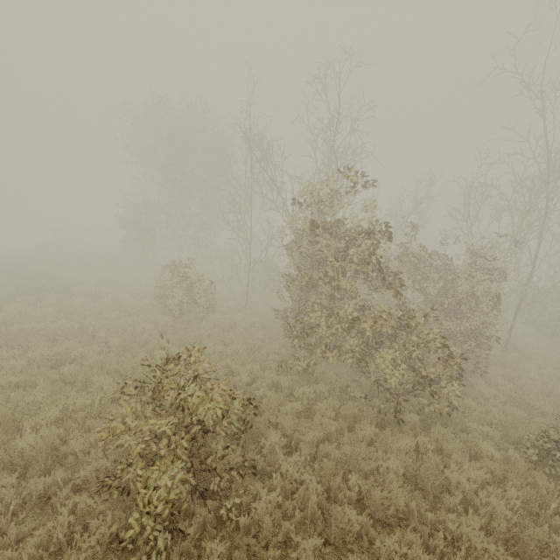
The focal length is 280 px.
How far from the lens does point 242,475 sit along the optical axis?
5.03 m

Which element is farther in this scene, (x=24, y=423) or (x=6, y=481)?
(x=24, y=423)

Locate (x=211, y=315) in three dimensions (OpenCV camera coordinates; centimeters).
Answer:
(-335, 173, 1366)

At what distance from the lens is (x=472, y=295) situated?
10.0m

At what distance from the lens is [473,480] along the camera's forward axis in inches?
225

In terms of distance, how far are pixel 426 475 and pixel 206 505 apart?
14.4 feet

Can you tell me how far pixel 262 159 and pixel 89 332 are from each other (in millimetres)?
9099

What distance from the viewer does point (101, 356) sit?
27.3ft

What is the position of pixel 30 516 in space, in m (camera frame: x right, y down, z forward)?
(-3.89, 3.69, 4.36)

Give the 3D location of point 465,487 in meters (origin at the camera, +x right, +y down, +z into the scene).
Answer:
(3.87, 4.35, 5.86)

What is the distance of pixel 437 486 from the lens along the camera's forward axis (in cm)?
572

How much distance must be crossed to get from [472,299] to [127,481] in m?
11.5

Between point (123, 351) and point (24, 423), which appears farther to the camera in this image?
point (123, 351)

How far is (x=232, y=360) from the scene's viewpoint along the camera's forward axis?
32.7 feet

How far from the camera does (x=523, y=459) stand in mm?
6438

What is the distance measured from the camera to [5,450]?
5457mm

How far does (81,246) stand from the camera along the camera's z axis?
104ft

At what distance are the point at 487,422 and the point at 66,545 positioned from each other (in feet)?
33.1

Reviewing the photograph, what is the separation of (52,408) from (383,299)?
1385 cm

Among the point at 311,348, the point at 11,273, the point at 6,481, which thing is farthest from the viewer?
the point at 11,273

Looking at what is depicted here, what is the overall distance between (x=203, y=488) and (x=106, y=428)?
81.1 inches

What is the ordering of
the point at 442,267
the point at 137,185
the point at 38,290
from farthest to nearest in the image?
the point at 137,185, the point at 38,290, the point at 442,267

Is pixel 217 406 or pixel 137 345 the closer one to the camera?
pixel 217 406
